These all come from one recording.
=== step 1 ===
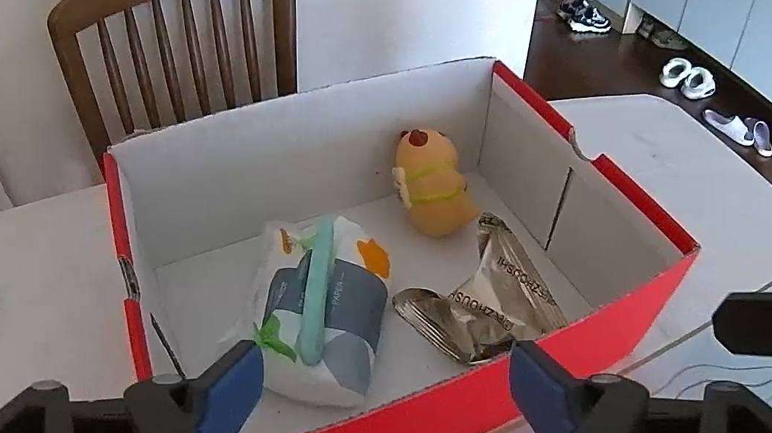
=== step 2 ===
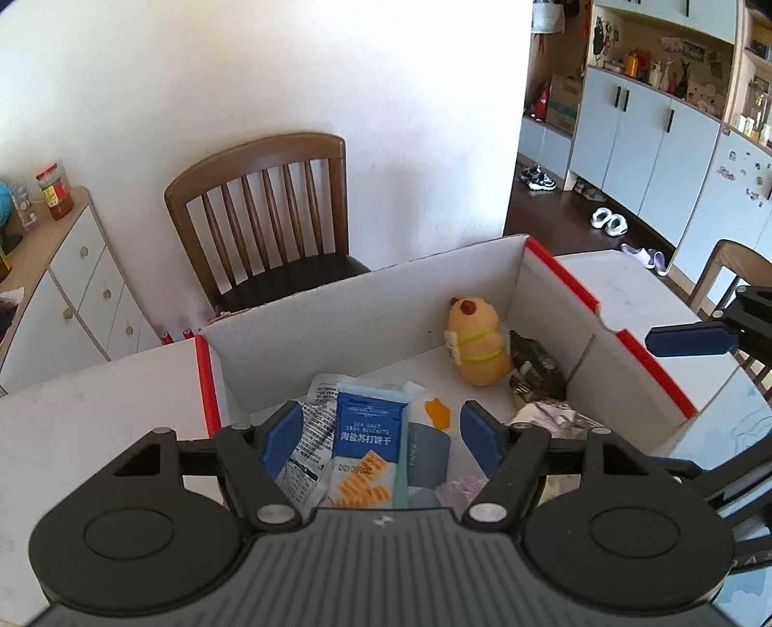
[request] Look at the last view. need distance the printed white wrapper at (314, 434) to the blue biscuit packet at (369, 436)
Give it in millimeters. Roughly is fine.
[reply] 46 millimetres
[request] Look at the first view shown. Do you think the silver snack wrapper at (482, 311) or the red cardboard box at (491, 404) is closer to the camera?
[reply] The red cardboard box is in front.
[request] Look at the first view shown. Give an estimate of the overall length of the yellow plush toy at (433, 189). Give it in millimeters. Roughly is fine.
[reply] It's 78 millimetres long.
